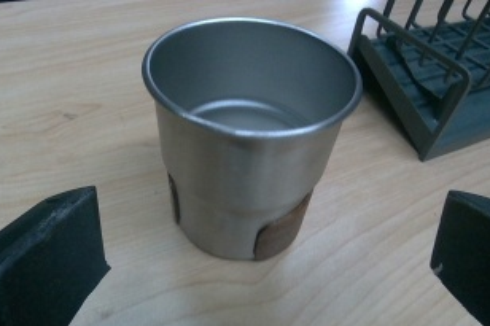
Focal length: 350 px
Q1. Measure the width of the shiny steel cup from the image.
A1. 68 millimetres

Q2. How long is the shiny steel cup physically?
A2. 102 millimetres

